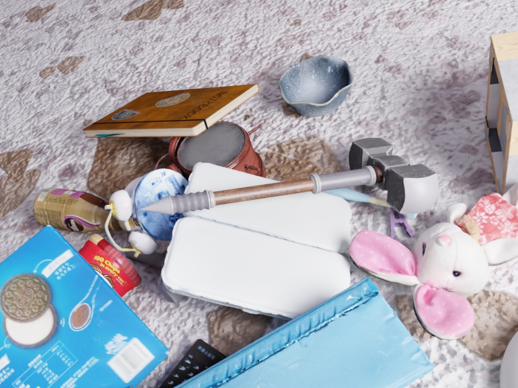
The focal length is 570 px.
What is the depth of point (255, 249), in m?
0.63
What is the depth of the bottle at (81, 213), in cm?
80.9
